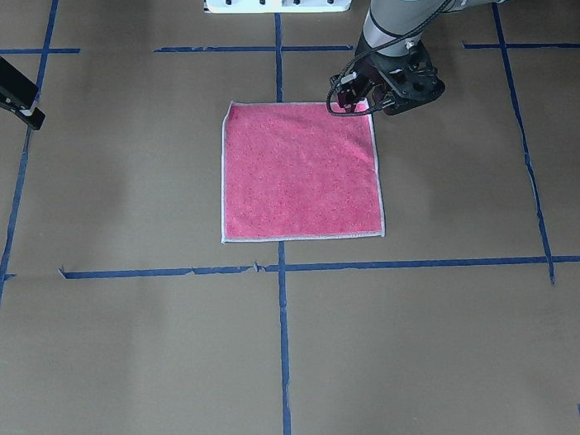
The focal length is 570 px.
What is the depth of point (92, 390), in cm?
75.6
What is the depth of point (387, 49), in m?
0.72
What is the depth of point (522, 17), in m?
1.05
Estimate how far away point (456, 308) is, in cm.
81.9
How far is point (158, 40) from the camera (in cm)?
99.1
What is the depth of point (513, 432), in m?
0.76
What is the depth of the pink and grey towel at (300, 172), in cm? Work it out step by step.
Actual size ≈ 24.9 cm
Opposite edges: (221, 172), (380, 172)
Size in the image = 380 - 221 = 159 px
Depth = focal length * actual size / size in the image = 570 * 24.9 / 159 = 89.3 cm
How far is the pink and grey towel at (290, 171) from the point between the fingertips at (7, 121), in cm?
39.4
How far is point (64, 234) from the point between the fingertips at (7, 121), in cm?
22.7
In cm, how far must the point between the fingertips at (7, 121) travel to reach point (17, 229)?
23.8
